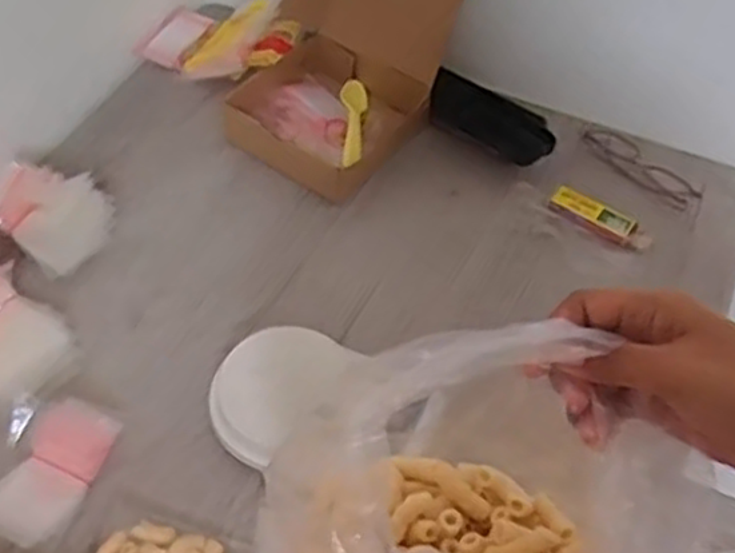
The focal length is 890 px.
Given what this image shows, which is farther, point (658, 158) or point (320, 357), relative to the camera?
point (658, 158)

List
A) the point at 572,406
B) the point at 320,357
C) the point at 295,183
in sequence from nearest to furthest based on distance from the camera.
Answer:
1. the point at 572,406
2. the point at 320,357
3. the point at 295,183

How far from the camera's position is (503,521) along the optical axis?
49.9 cm

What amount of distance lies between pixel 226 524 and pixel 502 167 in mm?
457

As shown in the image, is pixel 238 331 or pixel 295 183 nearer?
pixel 238 331

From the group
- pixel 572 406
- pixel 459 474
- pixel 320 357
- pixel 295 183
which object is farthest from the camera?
pixel 295 183

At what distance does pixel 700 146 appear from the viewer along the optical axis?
1.004 m

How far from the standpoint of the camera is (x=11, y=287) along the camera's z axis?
0.765 m

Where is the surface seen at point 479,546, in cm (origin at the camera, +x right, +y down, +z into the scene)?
(6.2, 14.9, 50.0)

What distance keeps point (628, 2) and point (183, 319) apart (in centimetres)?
50.6

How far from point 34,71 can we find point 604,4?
1.926 feet

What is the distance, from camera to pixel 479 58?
99.7cm

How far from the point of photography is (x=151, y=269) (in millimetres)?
818

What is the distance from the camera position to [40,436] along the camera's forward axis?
0.698 m

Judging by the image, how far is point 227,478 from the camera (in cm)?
71.2

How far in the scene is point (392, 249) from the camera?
0.839 metres

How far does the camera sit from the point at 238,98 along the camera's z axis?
2.952ft

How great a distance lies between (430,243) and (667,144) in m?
0.337

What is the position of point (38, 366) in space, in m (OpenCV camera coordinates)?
(-0.276, 0.075, 0.737)

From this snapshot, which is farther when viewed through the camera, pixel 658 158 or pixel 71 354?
pixel 658 158

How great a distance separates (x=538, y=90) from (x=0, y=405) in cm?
65.2

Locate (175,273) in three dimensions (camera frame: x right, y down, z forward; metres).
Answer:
(-0.180, -0.003, 0.826)

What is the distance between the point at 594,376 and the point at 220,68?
65.5cm
